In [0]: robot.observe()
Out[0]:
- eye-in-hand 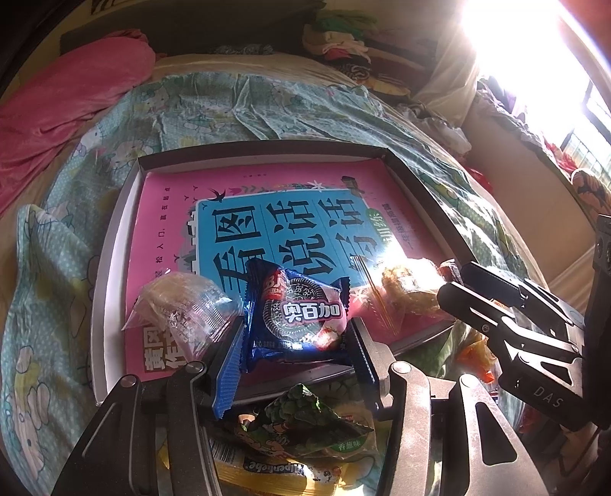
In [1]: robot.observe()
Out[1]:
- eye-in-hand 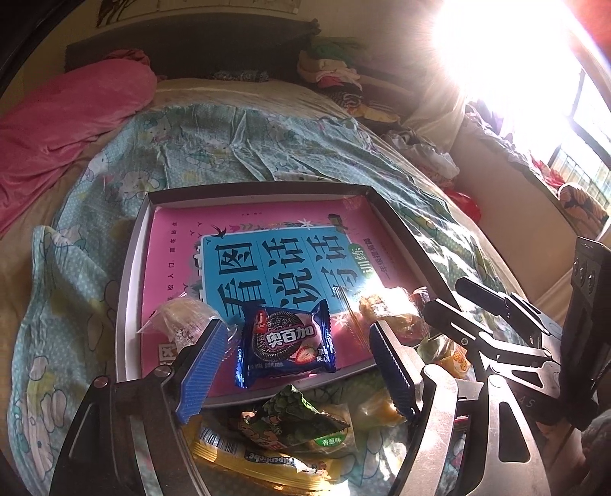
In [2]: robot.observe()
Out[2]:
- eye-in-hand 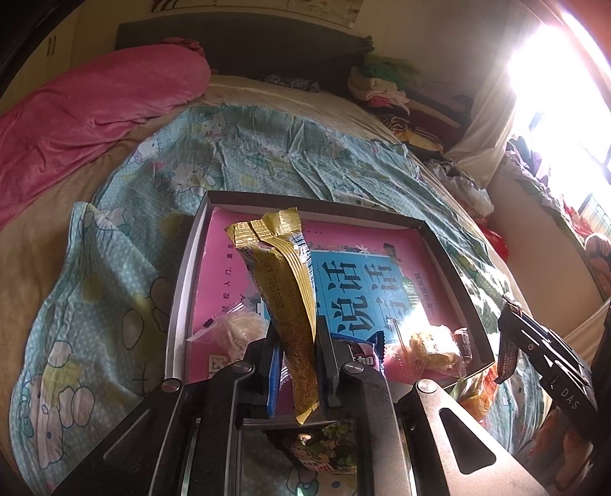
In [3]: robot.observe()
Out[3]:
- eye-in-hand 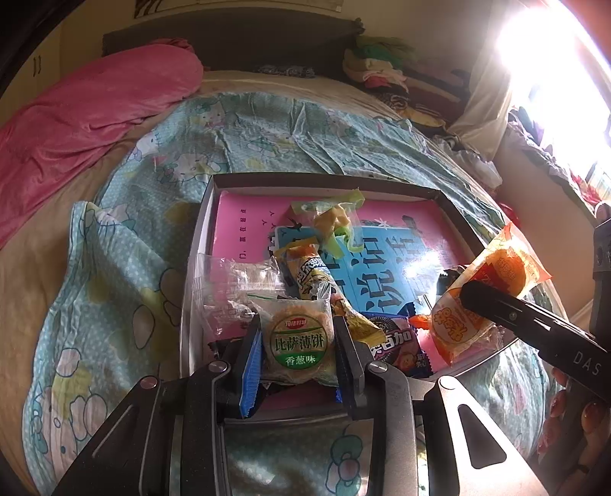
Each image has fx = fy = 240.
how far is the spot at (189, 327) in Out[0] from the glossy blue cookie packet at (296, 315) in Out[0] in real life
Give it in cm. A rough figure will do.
6
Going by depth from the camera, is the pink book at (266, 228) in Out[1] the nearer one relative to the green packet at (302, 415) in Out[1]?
No
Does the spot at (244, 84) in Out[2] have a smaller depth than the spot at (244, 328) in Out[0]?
No
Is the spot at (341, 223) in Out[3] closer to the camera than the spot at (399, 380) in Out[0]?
No
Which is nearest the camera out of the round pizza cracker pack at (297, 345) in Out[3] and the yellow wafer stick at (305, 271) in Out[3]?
round pizza cracker pack
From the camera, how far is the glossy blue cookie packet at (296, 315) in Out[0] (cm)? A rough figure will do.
12
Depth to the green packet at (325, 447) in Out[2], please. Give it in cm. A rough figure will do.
10
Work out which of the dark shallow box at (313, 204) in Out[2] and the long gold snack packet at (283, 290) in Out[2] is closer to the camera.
long gold snack packet
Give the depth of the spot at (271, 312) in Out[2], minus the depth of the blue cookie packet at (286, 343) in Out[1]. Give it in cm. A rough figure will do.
-6
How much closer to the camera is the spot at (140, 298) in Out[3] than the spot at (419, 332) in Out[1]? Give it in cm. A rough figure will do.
4
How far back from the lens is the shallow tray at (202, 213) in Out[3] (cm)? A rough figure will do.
19
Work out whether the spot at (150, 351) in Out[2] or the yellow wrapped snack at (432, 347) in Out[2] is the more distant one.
yellow wrapped snack at (432, 347) in Out[2]
